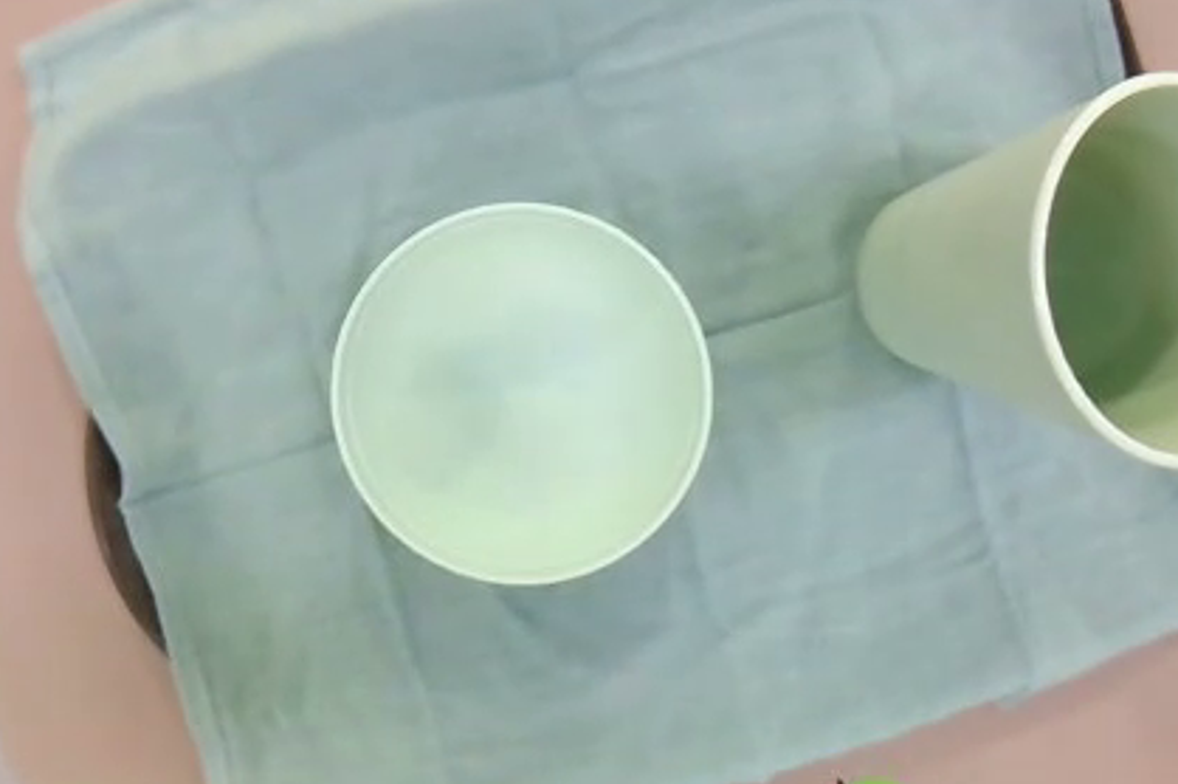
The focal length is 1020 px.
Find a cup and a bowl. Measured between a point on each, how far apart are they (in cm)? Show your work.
Cup: at (1117, 272), depth ≈ 27.9 cm
Bowl: at (522, 376), depth ≈ 34.6 cm
Difference in the image plane ≈ 18.5 cm
Depth difference = 34.6 - 27.9 = 6.7 cm
Total distance = sqrt(difference in the image plane^2 + depth difference^2) = sqrt(18.5^2 + 6.7^2) = 19.7 cm
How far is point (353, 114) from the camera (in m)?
0.328
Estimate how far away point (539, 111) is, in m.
0.334
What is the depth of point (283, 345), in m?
0.345
